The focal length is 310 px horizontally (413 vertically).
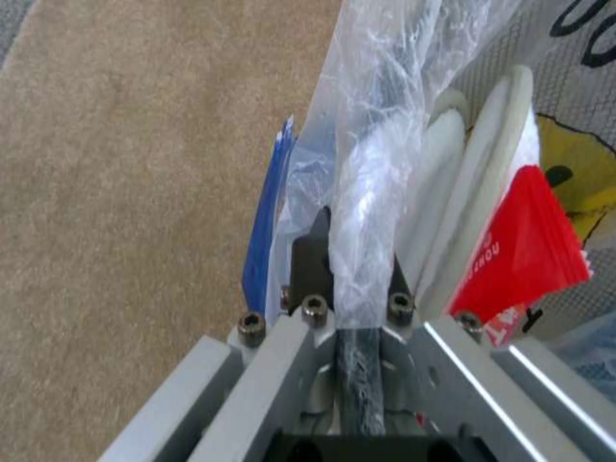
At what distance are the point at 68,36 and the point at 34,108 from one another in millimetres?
101

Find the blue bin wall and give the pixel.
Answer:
[266,219]

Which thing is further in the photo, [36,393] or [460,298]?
[36,393]

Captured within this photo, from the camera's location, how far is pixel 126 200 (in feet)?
1.310

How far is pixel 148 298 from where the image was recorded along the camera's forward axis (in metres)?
0.370

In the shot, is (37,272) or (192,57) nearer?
(37,272)

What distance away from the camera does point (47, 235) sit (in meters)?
0.369

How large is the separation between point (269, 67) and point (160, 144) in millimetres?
194

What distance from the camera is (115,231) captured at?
0.386m

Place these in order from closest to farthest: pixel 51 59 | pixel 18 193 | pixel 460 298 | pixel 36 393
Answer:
pixel 460 298, pixel 36 393, pixel 18 193, pixel 51 59

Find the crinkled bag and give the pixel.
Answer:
(372,186)

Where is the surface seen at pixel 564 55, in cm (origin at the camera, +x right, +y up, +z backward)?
(12.8, 6.7, -15.7)

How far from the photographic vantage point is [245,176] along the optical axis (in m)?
0.441

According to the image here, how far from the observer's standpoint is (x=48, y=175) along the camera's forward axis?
0.391 metres

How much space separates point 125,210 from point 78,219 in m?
0.053

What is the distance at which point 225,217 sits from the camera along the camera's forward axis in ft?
1.371

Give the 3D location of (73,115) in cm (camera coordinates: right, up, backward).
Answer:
(-31.9, 12.1, -42.0)

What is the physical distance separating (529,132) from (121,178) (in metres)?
0.436

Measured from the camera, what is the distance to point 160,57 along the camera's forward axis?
47.4 centimetres
